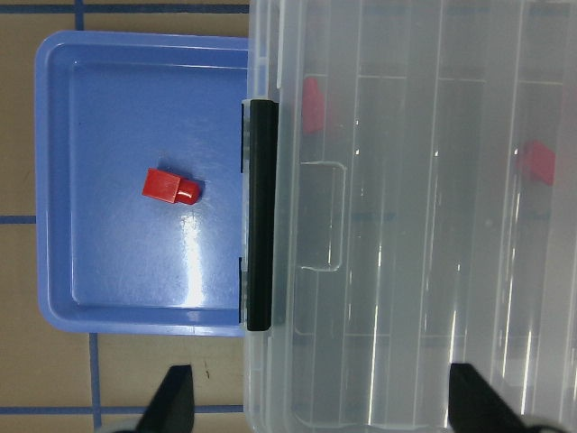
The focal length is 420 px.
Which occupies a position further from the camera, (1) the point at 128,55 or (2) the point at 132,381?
(2) the point at 132,381

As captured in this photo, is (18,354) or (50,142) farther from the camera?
(18,354)

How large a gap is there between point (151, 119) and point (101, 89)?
66mm

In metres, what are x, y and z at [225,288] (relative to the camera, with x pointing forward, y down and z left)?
(0.502, 0.087, 0.080)

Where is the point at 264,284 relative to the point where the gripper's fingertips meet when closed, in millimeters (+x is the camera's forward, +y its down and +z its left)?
(167, -5, 34)

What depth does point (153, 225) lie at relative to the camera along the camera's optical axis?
0.495 metres

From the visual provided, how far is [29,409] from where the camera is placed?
0.513m

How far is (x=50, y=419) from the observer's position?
515mm

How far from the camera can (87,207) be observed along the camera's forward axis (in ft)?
1.610

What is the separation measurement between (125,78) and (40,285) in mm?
255

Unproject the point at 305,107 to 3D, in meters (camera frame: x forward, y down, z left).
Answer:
(0.330, -0.086, -0.010)

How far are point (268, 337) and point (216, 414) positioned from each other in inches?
9.61

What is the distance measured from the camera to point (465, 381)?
0.131 m

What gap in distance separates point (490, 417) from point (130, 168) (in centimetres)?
46.1

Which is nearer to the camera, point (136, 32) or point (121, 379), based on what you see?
point (136, 32)

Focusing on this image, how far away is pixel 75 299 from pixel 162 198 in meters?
0.168

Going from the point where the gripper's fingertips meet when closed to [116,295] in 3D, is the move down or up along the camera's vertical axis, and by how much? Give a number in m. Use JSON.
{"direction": "down", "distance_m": 0.037}

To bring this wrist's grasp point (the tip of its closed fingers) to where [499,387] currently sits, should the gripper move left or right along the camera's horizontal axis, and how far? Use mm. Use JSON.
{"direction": "right", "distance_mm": 168}

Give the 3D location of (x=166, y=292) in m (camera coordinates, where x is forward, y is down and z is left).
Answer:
(0.502, 0.092, 0.152)

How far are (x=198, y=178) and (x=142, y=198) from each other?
0.231 ft

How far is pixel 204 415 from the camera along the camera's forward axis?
1.697 ft

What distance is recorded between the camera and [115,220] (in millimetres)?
493

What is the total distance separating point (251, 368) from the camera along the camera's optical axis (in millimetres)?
337

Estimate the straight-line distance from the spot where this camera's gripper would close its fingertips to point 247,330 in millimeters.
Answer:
183

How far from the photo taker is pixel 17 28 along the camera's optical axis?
47.5 cm
